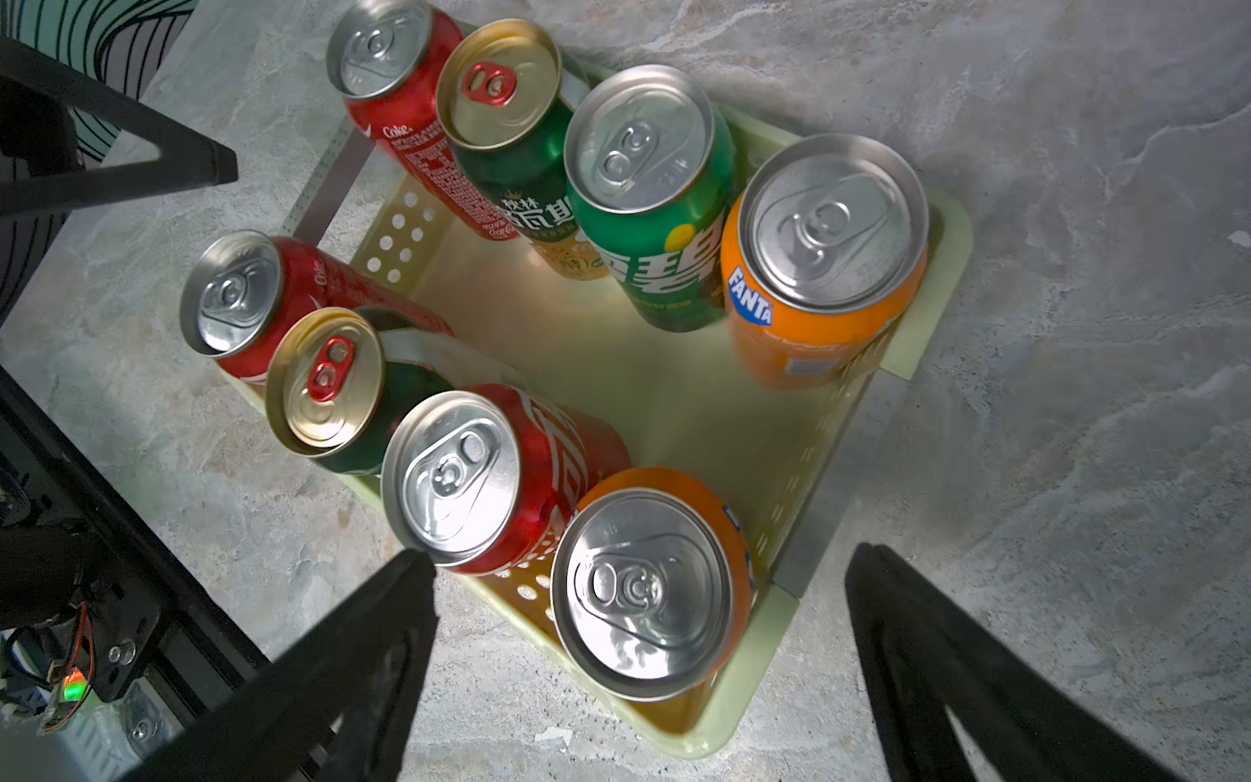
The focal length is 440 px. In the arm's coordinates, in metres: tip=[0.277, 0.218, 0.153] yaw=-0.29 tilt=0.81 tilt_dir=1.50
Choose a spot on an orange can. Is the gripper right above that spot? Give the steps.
Orange can: at (827, 226)
Going straight down, the gripper lands at: (659, 615)
Gap right in the picture ~ 0.055 m
Gap up in the picture ~ 0.106 m
Picture right, in the arm's axes = (cos(yaw), sin(yaw)) = (cos(-0.29), sin(-0.29)) = (0.958, -0.286)
Picture up, in the arm's axes = (-sin(yaw), cos(yaw)) = (0.286, 0.958)
Move = gap right * picture right + gap up * picture up = 0.055 * (0.958, -0.286) + 0.106 * (0.286, 0.958) = (0.083, 0.086) m
Goal = tip + move = (0.277, 0.218) + (0.083, 0.086) = (0.360, 0.304) m
Distance to move = sqrt(0.083**2 + 0.086**2) = 0.120 m
Lined up (within 0.02 m)? 0.120 >= 0.02, so no
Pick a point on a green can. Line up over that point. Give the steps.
Green can: at (649, 144)
Going straight down, the gripper lands at: (659, 615)
Gap right in the picture ~ -0.001 m
Gap up in the picture ~ 0.144 m
Picture right, in the arm's axes = (cos(yaw), sin(yaw)) = (cos(-0.29), sin(-0.29)) = (0.958, -0.286)
Picture up, in the arm's axes = (-sin(yaw), cos(yaw)) = (0.286, 0.958)
Move = gap right * picture right + gap up * picture up = -0.001 * (0.958, -0.286) + 0.144 * (0.286, 0.958) = (0.040, 0.138) m
Goal = tip + move = (0.277, 0.218) + (0.040, 0.138) = (0.317, 0.356) m
Distance to move = sqrt(0.040**2 + 0.138**2) = 0.144 m
Lined up before the move (within 0.02 m)? 0.144 >= 0.02, so no
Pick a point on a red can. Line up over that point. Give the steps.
Red can: at (393, 39)
Going straight down, the gripper lands at: (659, 615)
Gap right in the picture ~ -0.117 m
Gap up in the picture ~ 0.217 m
Picture right, in the arm's axes = (cos(yaw), sin(yaw)) = (cos(-0.29), sin(-0.29)) = (0.958, -0.286)
Picture up, in the arm's axes = (-sin(yaw), cos(yaw)) = (0.286, 0.958)
Move = gap right * picture right + gap up * picture up = -0.117 * (0.958, -0.286) + 0.217 * (0.286, 0.958) = (-0.050, 0.241) m
Goal = tip + move = (0.277, 0.218) + (-0.050, 0.241) = (0.227, 0.459) m
Distance to move = sqrt((-0.050)**2 + 0.241**2) = 0.246 m
Lined up before the move (within 0.02 m)? 0.246 >= 0.02, so no
